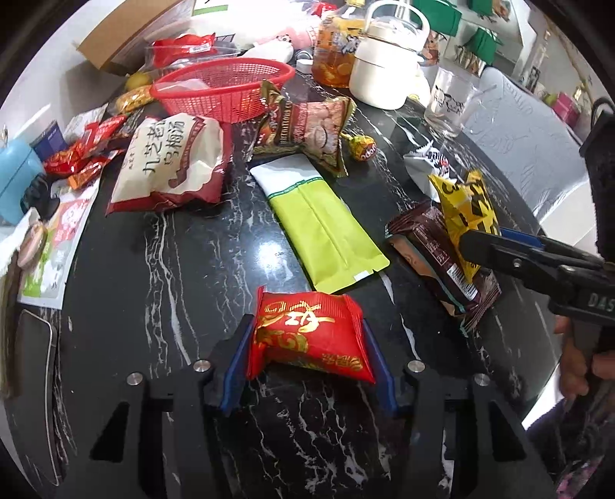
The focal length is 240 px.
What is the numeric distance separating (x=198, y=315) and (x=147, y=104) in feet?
1.290

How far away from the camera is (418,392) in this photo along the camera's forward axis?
0.062 meters

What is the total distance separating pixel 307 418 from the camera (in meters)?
0.104

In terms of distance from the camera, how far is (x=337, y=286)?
0.139m

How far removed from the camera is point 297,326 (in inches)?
3.62

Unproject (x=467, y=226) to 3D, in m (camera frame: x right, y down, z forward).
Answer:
(0.098, -0.020, 0.118)

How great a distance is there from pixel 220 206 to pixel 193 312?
83mm

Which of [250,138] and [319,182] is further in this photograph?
[250,138]

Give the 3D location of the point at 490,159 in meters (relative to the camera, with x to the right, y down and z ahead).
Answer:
(0.350, -0.190, 0.315)

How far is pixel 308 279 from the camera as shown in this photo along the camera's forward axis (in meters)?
0.146

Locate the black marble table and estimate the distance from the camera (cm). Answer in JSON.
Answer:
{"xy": [154, 269], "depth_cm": 13.5}

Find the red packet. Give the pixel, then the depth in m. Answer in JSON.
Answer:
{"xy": [309, 336], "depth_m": 0.090}

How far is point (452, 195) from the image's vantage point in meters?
0.121

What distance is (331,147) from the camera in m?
0.176

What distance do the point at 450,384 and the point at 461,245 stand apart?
8.1cm

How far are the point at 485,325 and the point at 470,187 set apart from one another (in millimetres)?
108

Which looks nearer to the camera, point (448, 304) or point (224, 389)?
point (224, 389)

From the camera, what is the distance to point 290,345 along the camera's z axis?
0.091 meters
